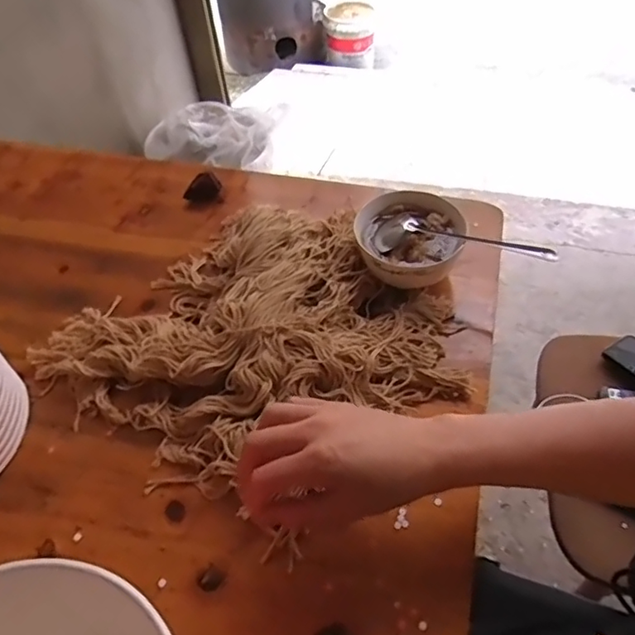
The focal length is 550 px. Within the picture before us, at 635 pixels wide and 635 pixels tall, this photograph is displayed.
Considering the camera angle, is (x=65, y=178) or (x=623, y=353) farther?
(x=623, y=353)

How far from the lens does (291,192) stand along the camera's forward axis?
673mm

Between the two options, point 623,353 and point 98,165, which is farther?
point 623,353

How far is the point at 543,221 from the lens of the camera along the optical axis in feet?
5.181

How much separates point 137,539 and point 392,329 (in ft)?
0.867

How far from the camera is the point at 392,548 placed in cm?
40.1

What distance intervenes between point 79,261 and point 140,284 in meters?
0.086

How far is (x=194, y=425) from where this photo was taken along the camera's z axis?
18.14 inches

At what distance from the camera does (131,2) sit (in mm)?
1205

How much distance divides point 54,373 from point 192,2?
122.7 cm

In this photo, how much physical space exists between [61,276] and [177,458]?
0.268 m

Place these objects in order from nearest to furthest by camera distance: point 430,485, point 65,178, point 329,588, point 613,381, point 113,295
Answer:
point 430,485, point 329,588, point 113,295, point 65,178, point 613,381

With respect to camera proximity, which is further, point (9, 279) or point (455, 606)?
point (9, 279)

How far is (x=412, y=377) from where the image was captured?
477 mm

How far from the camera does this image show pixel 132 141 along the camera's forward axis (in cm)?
133.9

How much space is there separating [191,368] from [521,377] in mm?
976

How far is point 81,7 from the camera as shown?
42.79 inches

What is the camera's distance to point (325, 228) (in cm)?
56.4

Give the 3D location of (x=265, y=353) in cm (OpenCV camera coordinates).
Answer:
(-4.3, 3.0, 46.4)

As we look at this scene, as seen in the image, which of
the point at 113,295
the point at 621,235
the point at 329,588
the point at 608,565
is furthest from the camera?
the point at 621,235

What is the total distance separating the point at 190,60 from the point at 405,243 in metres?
1.269

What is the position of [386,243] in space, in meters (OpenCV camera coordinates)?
(0.069, -0.074, 0.540)

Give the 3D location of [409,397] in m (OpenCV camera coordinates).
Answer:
(0.080, 0.069, 0.475)
